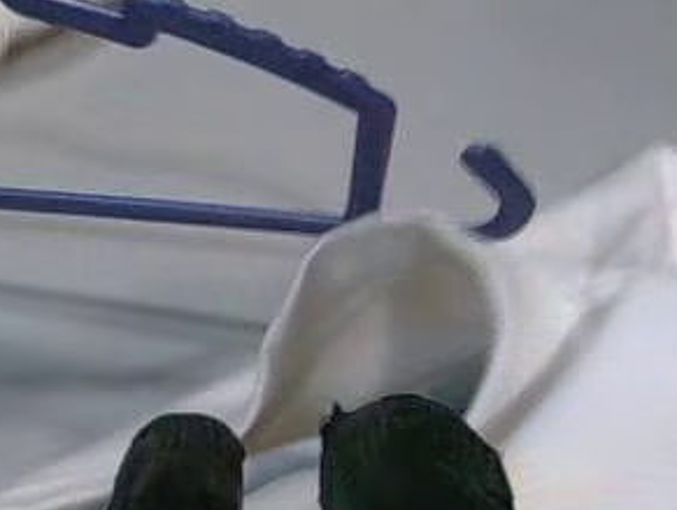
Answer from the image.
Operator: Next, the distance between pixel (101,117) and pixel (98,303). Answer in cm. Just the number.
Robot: 9.2
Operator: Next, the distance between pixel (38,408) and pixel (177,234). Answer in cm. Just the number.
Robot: 7.3
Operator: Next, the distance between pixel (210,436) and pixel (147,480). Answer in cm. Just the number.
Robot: 1.1
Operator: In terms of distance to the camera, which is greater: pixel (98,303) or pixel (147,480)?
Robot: pixel (98,303)
